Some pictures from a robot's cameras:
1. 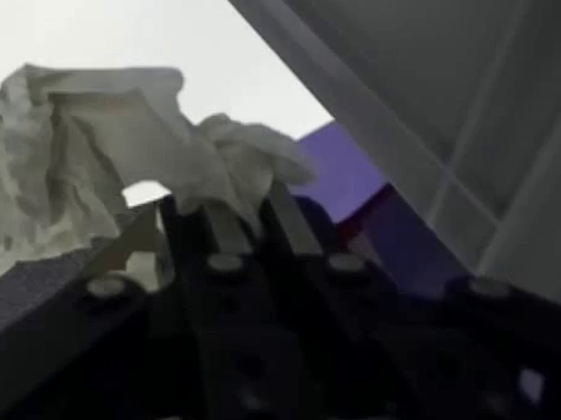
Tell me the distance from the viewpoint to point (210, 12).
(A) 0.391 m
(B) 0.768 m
B
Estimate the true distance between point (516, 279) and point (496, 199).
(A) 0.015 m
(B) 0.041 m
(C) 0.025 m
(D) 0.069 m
B
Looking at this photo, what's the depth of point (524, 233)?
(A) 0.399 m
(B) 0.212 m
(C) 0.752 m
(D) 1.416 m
A
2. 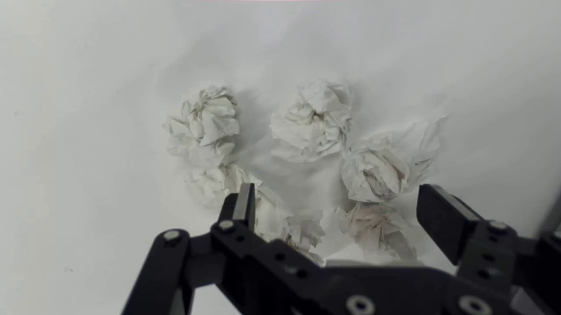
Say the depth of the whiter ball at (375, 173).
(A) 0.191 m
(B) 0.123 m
A
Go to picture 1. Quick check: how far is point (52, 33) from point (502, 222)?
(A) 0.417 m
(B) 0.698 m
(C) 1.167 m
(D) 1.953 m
A
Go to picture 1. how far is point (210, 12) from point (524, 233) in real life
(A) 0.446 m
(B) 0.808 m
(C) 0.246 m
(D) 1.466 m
A
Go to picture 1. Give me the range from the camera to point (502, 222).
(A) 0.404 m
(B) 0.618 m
A
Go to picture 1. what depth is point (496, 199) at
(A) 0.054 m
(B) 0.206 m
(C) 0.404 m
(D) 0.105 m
C
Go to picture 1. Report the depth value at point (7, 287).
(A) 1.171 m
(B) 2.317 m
B
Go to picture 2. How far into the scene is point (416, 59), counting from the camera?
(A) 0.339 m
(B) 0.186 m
B
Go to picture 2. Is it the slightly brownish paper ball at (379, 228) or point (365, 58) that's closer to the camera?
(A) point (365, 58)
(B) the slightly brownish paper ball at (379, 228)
A
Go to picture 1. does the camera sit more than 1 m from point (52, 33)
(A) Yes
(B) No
B
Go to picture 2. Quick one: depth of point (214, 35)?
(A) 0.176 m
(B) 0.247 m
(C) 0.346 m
A
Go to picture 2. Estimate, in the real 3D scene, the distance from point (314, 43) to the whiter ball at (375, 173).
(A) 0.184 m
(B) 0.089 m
B
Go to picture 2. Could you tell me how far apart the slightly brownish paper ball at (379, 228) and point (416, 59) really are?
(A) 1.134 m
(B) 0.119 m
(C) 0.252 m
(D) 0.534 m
B
